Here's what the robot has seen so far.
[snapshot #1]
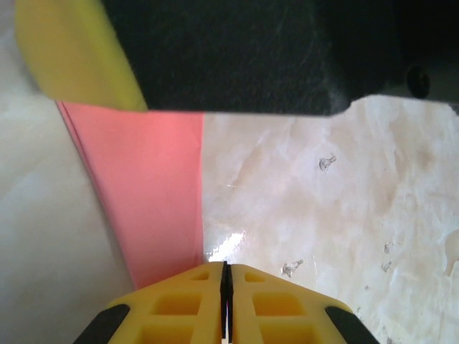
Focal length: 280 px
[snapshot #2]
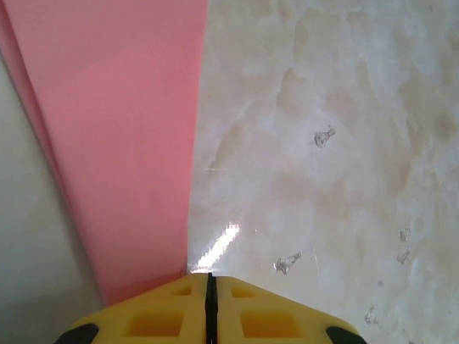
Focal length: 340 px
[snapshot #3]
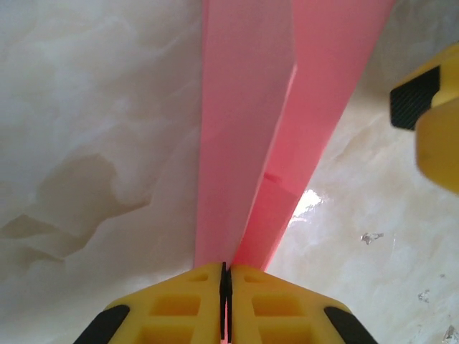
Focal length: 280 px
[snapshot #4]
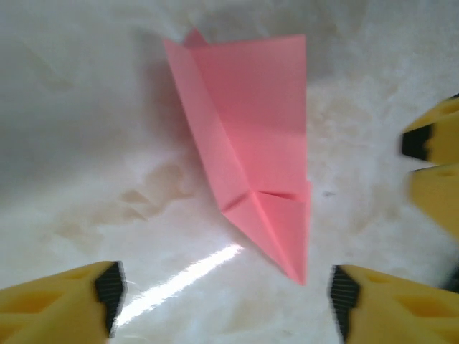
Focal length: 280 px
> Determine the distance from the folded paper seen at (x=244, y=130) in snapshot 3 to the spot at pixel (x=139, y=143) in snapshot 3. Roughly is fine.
4 cm.
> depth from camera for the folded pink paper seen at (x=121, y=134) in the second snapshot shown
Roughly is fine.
9 cm.
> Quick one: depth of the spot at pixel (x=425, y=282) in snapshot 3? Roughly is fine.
15 cm.
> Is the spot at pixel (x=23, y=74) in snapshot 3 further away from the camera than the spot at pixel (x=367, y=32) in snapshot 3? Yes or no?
No.
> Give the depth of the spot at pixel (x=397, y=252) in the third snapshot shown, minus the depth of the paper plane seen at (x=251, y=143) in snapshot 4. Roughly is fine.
-5 cm.
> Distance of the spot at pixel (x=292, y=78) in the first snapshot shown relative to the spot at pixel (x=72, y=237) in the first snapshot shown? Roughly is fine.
7 cm.
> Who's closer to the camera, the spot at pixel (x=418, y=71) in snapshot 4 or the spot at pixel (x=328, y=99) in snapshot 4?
The spot at pixel (x=328, y=99) in snapshot 4.
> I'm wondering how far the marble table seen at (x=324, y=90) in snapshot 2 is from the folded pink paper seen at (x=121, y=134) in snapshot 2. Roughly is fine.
9 cm.
